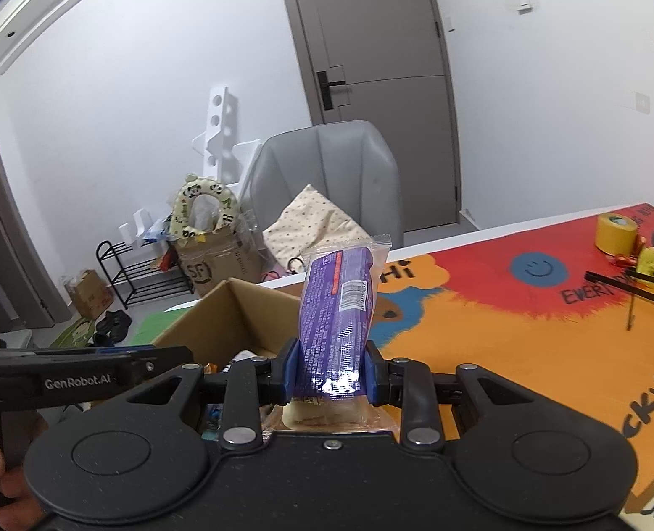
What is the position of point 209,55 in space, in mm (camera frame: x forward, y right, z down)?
(1417, -678, -1205)

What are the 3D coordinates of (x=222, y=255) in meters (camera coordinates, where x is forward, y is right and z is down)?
(1.697, -0.585, -0.057)

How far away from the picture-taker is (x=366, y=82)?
158.1 cm

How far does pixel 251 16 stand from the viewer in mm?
1325

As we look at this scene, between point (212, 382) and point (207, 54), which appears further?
point (207, 54)

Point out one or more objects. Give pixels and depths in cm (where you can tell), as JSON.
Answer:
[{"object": "box", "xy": [236, 311], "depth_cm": 33.8}, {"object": "yellow tape roll", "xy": [618, 232]}, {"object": "long purple snack packet", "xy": [338, 311], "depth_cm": 14.6}]

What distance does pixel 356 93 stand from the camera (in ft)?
5.297

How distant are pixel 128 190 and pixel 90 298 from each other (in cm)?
92.4

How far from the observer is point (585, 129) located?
2.252 ft

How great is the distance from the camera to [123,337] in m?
1.705

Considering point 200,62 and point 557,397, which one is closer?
point 557,397

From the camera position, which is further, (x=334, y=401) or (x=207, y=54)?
(x=207, y=54)

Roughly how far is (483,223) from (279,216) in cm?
129.6

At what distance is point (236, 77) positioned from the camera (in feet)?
4.946

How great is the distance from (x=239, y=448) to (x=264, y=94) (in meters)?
1.867

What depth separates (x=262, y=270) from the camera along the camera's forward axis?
1991 millimetres

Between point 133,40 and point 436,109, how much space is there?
76.60 inches

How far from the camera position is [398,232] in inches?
37.08
